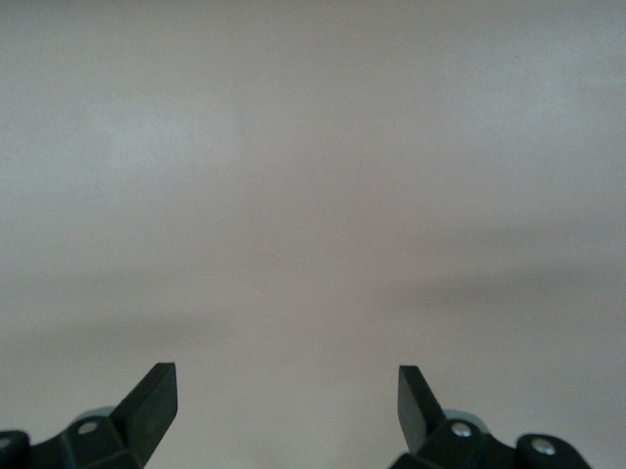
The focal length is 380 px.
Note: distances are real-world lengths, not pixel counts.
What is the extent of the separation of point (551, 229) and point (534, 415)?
28.7 cm

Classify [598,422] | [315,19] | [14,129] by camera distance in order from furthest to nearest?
[598,422], [14,129], [315,19]

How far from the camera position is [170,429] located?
1.997 ft

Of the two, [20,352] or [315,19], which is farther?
[20,352]

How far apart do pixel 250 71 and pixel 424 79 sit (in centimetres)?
22.7

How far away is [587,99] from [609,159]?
0.085 meters

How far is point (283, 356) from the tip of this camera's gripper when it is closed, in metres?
0.428

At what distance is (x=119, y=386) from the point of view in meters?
0.597

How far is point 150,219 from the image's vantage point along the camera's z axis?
0.541 metres

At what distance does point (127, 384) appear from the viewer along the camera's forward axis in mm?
596

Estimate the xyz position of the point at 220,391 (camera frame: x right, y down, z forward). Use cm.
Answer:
(-14.9, 24.3, 59.0)

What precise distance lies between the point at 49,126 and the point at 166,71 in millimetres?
186

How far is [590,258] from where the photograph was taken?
0.518 m

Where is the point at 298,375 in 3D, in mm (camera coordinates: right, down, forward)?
(-25, 214, 577)

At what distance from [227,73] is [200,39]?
5.5 cm

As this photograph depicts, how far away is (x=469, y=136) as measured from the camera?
49.7 centimetres

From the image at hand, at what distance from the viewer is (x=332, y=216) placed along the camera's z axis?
0.527m

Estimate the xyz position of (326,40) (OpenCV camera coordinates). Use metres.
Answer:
(0.014, -0.251, 0.483)

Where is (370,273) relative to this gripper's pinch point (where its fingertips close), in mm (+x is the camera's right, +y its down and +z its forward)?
(89, -7, 376)

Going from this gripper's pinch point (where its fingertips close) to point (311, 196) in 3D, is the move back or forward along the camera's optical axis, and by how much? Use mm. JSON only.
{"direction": "forward", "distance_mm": 360}

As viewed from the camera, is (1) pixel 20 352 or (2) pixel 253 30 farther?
(1) pixel 20 352

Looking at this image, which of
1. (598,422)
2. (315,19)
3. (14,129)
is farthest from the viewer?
(598,422)

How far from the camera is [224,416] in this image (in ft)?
1.963

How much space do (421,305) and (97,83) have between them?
544mm

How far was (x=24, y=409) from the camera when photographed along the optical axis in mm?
614

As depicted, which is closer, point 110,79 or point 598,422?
point 110,79

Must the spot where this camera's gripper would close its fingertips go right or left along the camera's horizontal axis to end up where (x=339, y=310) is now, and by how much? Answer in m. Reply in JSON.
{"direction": "right", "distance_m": 0.046}
